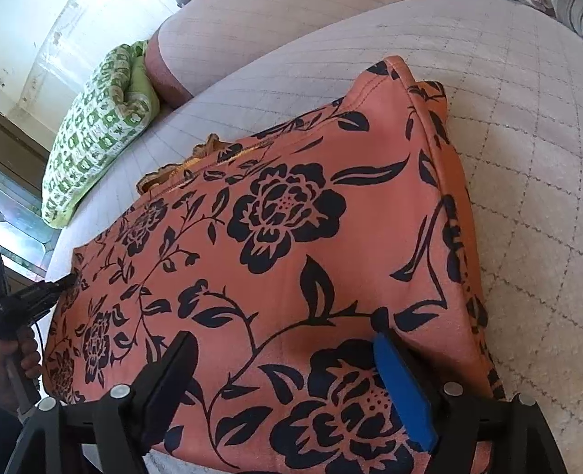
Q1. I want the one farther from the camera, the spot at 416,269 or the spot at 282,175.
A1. spot at 282,175

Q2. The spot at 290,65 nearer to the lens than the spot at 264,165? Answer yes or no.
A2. no

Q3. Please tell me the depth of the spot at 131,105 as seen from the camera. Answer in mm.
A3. 535

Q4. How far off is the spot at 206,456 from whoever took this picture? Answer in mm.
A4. 106

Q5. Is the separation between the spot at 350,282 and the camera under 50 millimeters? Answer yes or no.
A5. no

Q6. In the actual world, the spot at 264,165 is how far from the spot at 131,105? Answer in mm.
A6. 552

